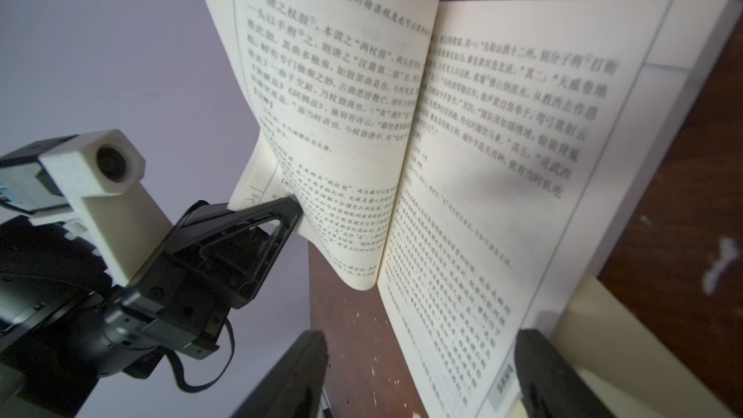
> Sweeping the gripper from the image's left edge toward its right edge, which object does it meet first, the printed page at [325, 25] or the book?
the printed page
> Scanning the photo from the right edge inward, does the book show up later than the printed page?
no
